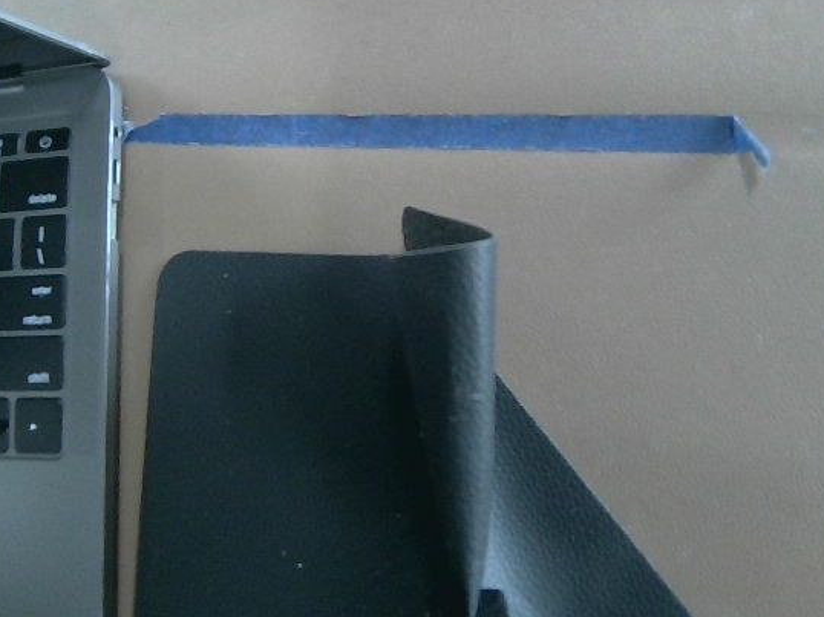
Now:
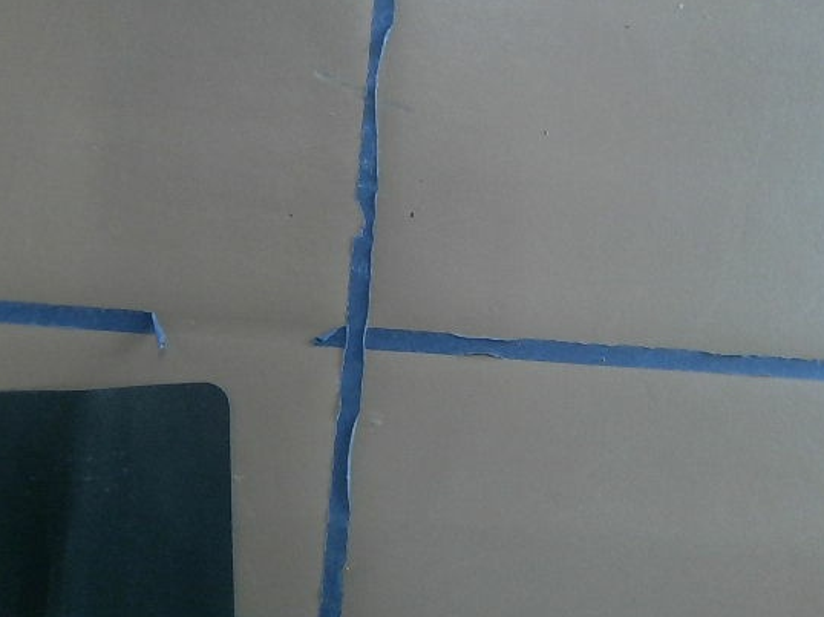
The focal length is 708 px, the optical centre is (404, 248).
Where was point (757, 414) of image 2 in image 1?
out of view
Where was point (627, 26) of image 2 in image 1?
out of view
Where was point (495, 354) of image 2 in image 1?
out of view
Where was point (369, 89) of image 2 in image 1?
out of view
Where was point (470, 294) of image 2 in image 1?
out of view
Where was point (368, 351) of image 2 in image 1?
out of view
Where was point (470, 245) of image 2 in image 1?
out of view
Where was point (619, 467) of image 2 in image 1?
out of view
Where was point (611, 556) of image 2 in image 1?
out of view
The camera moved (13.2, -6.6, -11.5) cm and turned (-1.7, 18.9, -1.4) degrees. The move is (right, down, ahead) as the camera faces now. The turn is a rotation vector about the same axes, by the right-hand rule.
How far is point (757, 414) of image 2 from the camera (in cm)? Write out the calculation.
Same point in image 1: out of view, so can't triangulate
Estimated depth ~ 32.8 cm
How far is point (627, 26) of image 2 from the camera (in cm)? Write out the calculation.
Same point in image 1: out of view, so can't triangulate
Estimated depth ~ 33.6 cm
